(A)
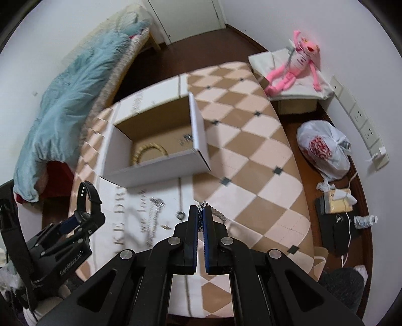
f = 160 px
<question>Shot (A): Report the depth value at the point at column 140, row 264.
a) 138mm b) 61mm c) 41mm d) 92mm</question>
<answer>b</answer>
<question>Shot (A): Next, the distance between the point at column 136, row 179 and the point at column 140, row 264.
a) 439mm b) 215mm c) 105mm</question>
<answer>b</answer>
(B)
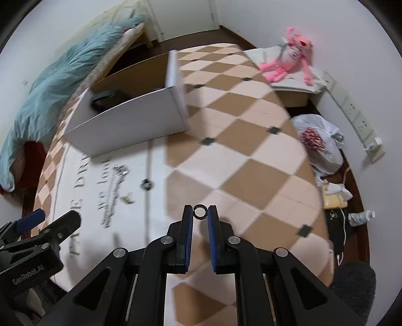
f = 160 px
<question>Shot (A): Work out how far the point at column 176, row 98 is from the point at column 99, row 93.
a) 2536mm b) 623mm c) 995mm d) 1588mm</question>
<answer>b</answer>
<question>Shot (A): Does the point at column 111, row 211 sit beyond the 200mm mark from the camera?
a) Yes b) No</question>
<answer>a</answer>
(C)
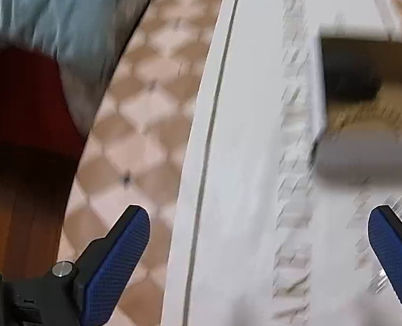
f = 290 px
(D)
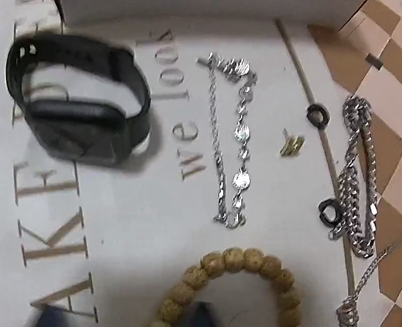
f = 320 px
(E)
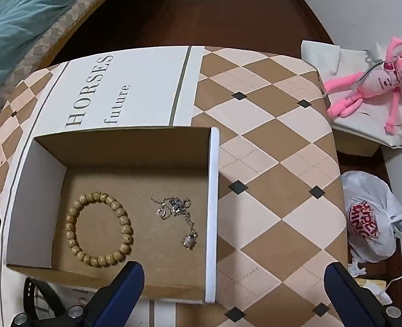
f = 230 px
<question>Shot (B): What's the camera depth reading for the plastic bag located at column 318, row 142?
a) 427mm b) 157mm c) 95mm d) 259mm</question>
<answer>a</answer>
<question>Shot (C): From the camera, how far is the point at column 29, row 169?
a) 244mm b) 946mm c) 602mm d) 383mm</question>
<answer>b</answer>
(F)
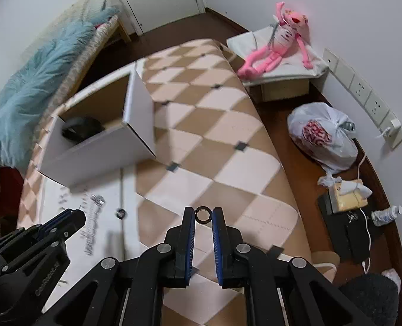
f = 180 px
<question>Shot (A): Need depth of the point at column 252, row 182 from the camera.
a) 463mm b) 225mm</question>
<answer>b</answer>
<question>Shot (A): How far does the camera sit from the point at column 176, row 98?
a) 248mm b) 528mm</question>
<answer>a</answer>
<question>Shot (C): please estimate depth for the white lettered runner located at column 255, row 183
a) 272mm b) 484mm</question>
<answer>a</answer>
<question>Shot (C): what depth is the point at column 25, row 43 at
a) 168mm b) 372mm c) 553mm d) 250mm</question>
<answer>b</answer>
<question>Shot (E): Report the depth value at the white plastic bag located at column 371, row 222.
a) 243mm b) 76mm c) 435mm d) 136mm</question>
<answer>c</answer>
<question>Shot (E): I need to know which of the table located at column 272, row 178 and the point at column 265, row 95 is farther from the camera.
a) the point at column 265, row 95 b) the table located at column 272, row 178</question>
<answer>a</answer>
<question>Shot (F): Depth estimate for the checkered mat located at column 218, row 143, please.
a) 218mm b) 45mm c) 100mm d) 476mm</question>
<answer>a</answer>
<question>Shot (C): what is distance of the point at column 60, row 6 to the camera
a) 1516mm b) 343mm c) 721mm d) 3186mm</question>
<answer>b</answer>
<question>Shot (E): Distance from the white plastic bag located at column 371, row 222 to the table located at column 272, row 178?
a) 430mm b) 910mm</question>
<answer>a</answer>
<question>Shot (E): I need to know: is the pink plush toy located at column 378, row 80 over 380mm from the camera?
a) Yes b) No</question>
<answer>a</answer>
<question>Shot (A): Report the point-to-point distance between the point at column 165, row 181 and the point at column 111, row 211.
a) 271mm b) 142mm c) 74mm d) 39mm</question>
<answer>b</answer>
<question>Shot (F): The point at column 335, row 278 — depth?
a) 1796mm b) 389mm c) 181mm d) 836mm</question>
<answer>b</answer>
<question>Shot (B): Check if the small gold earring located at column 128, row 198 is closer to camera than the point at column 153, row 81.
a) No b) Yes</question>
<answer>b</answer>
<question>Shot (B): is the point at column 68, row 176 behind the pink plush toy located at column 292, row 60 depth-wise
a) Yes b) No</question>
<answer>b</answer>
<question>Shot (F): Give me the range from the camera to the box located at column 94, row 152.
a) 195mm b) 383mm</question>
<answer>a</answer>
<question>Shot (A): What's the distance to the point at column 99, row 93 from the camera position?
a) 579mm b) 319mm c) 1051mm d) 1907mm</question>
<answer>a</answer>
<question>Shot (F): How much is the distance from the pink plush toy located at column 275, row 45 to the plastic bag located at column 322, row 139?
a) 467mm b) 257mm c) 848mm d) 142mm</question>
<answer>a</answer>
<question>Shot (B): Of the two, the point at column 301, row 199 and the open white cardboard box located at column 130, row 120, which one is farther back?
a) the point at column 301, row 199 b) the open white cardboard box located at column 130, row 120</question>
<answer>b</answer>
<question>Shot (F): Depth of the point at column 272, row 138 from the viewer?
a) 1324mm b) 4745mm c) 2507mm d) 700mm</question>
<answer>d</answer>
